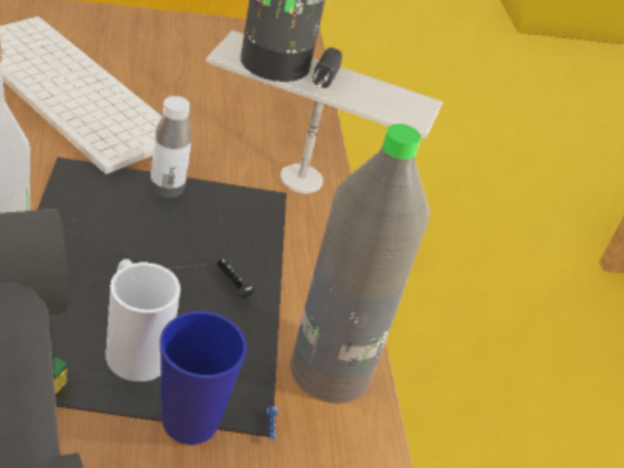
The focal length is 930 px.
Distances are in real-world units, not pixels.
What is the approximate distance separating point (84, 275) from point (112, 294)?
16.2cm

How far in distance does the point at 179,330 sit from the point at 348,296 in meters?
0.160

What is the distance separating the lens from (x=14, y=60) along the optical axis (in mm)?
1279

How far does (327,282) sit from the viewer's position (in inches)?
34.18

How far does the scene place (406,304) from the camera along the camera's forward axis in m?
2.354

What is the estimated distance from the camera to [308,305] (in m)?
0.912

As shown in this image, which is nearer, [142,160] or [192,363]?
[192,363]

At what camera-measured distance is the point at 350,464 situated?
2.974 ft

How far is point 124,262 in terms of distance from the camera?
0.925 m

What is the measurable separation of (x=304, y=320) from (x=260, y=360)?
0.272ft

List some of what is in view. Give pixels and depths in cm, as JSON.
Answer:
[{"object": "mug", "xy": [135, 325], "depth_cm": 87.2}, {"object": "bottle", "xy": [362, 272], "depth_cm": 83.7}, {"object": "charger", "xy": [327, 67], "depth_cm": 108.8}, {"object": "keyboard", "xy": [75, 95], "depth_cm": 124.3}]

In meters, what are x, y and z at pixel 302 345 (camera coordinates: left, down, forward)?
(0.010, 0.112, 0.937)

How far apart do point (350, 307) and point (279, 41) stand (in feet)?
1.176

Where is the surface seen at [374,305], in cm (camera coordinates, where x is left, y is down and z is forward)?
(-5.8, 6.6, 86.6)

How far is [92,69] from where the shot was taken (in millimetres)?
1297

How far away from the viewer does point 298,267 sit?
110.0cm
